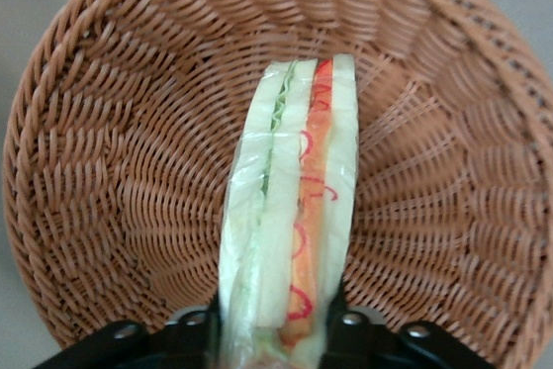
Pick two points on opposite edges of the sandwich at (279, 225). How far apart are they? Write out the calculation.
Actual span ≈ 5.0 cm
Edges: (222, 219), (349, 233)
Apparent span = √((349 − 222)² + (233 − 219)²) = 128 px
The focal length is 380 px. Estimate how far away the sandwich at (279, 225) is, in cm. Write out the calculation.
Distance from the camera = focal length × actual span ÷ apparent span = 380 × 5.0 ÷ 128 = 14.8 cm
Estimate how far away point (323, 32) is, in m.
0.206
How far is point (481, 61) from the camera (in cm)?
16.7
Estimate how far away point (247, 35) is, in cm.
21.4
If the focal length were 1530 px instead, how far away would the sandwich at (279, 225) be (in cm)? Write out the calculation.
Distance from the camera = focal length × actual span ÷ apparent span = 1530 × 5.0 ÷ 128 = 59.8 cm
